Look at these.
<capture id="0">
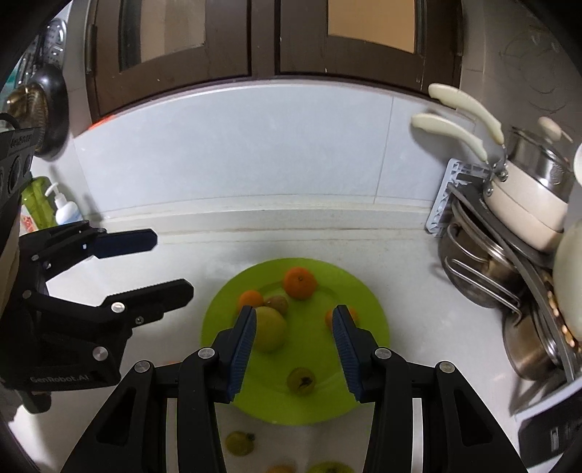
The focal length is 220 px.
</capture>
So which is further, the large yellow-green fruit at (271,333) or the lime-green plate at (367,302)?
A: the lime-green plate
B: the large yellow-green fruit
A

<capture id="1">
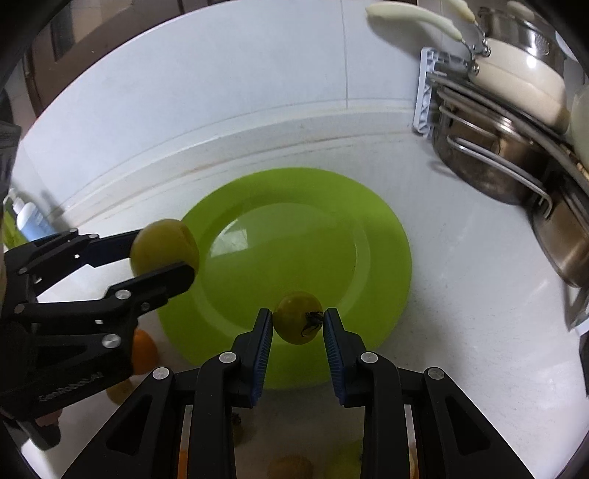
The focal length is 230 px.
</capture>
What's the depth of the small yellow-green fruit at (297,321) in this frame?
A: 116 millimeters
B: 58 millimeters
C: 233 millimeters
A

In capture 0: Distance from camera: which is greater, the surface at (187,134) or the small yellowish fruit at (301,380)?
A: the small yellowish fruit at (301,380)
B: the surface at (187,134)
B

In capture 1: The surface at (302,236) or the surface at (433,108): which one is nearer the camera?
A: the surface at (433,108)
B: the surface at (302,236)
B

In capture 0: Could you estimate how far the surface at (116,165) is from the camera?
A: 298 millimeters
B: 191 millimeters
A

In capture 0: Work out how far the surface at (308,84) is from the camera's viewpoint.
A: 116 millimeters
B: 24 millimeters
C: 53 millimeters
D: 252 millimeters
D

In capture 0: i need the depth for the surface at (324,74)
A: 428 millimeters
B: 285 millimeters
B

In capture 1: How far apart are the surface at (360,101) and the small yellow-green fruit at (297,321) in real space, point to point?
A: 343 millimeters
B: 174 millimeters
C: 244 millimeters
A

